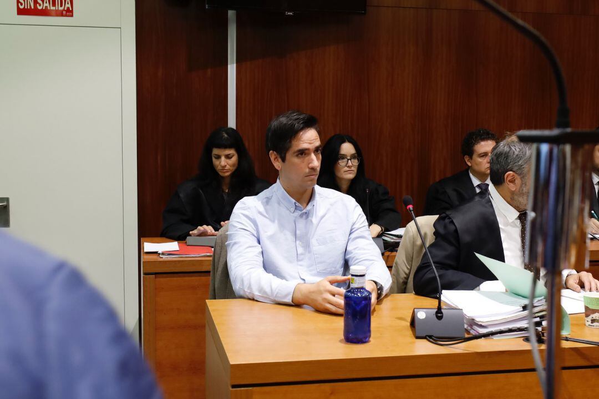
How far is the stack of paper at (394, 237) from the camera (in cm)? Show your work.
Edges: (381, 236), (402, 236)
True size ≈ 13.0 cm
Size in pixels = 402 - 381 = 21 px
Focal length ≈ 620 px
Distance = focal length · true size / size in pixels = 620 · 13.0 / 21 = 383.8 cm
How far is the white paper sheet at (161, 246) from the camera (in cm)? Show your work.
Edges: (143, 247), (178, 246)
True size ≈ 19.6 cm
Size in pixels = √((178 - 143)² + (247 - 246)²) = 35 px
Distance = focal length · true size / size in pixels = 620 · 19.6 / 35 = 347.2 cm
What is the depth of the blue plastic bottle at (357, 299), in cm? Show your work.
Edges: (358, 265), (357, 343)
True size ≈ 21.2 cm
Size in pixels = √((358 - 357)² + (343 - 265)²) = 78 px
Distance = focal length · true size / size in pixels = 620 · 21.2 / 78 = 168.5 cm
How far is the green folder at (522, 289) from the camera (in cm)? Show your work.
Edges: (475, 253), (569, 326)
True size ≈ 35.9 cm
Size in pixels = √((569 - 475)² + (326 - 253)²) = 119 px
Distance = focal length · true size / size in pixels = 620 · 35.9 / 119 = 187.0 cm
